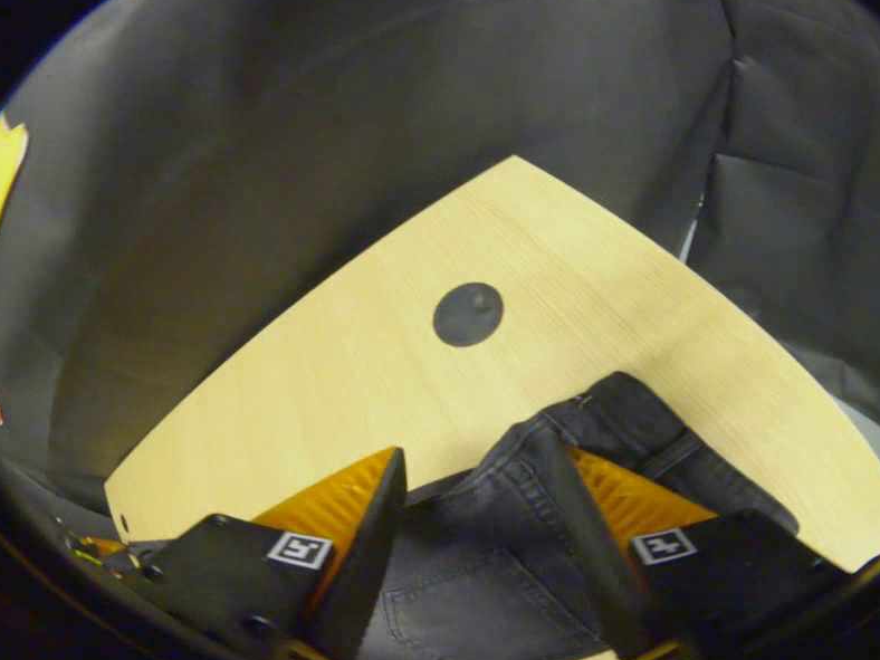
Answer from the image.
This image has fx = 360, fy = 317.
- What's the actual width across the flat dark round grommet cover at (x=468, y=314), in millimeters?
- It measures about 53 millimeters.
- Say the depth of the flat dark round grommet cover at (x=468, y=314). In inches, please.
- Approximately 10.3 inches.
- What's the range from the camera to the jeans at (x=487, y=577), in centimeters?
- It's roughly 13.2 centimeters from the lens.
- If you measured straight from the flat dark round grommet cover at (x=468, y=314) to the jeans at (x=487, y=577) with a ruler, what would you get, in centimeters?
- approx 19.8 centimeters
